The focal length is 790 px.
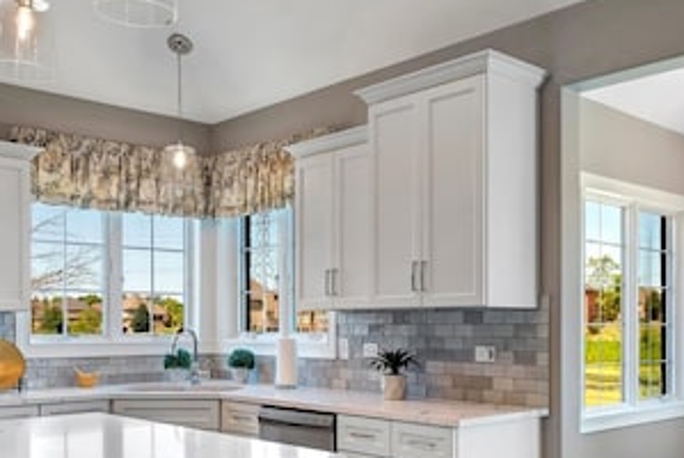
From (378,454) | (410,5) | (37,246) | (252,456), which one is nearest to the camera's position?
(252,456)

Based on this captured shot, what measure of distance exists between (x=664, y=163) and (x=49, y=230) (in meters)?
4.44

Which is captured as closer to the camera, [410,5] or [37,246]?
[410,5]

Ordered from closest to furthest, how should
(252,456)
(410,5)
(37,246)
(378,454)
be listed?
1. (252,456)
2. (378,454)
3. (410,5)
4. (37,246)

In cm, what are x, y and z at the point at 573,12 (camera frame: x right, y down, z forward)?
(113, -104, 391)

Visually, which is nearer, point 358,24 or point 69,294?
point 358,24

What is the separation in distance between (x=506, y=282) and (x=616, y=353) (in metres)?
2.21

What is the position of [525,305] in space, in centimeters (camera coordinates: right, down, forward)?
(91, 38, 382)

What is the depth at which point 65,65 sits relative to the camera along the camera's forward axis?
17.4 ft

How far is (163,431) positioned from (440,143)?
76.4 inches

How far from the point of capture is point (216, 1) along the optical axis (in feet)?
16.4

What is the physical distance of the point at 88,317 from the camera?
5.55 metres

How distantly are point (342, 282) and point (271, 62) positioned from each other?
1.59 m

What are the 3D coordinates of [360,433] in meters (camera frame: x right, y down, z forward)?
(0.09, 1.01, 3.80)

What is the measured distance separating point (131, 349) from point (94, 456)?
3.30 metres

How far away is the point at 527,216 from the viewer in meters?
3.90

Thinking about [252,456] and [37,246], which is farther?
[37,246]

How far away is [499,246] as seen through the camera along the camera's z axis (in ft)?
12.3

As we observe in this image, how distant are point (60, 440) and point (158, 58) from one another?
330cm

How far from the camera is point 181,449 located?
2.53m

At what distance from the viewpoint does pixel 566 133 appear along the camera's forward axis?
3.96m

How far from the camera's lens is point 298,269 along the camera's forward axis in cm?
499

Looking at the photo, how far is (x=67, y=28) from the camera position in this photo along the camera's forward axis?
507 cm
